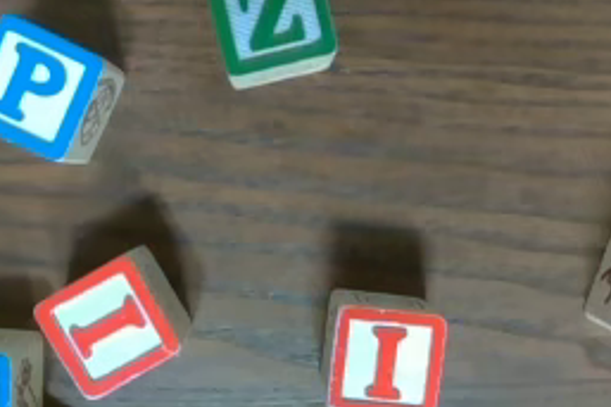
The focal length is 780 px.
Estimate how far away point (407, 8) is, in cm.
22.9
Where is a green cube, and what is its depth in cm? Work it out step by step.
Position in the image: (276, 29)
Endpoints: (216, 29), (327, 3)
Apparent size = sqrt((327 - 216)**2 + (29 - 3)**2) = 114 px
Actual size ~ 2.9 cm
Depth = focal length * actual size / apparent size = 780 * 2.9 / 114 = 19.8 cm
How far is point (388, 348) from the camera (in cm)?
20.9
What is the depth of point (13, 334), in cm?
23.0
